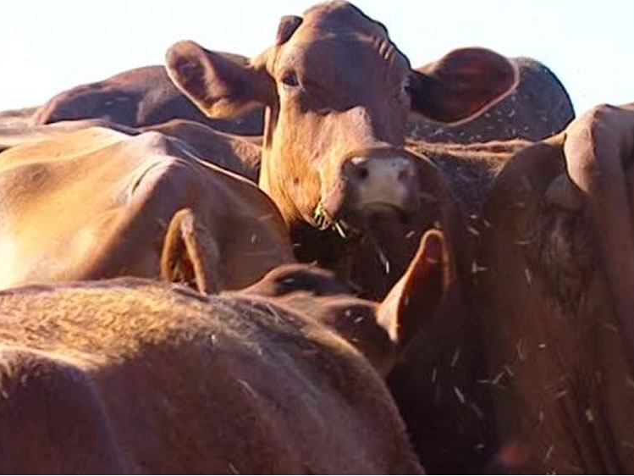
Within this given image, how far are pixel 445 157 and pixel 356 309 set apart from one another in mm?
5706

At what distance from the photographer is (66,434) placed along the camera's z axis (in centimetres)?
602

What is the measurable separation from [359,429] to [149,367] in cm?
153

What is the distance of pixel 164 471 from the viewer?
6600 millimetres

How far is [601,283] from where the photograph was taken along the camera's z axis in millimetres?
13757

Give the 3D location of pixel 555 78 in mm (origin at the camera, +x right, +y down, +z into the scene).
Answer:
(1662, -1111, 29826)

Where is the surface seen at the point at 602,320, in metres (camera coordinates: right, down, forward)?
(0.92, 0.26, 13.74)

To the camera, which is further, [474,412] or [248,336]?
[474,412]

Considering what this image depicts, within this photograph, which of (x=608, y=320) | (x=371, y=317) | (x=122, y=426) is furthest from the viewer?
(x=608, y=320)

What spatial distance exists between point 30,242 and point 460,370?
163cm

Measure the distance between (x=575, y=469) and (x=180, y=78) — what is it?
4.08 m

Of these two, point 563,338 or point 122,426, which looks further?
point 563,338

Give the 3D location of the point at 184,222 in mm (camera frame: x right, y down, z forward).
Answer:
(-339, -40, 10920)

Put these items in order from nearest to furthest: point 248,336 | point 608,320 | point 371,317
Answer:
point 248,336, point 371,317, point 608,320

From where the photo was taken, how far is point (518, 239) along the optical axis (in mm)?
14146

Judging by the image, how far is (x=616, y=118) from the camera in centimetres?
1434

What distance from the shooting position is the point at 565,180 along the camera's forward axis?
14.1m

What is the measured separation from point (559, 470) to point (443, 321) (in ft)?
2.74

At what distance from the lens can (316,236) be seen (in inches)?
595

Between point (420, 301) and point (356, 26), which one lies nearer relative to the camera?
point (420, 301)

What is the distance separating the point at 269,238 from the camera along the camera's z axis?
43.0 ft

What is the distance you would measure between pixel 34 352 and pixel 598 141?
26.1ft

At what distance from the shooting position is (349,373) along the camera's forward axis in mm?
8587
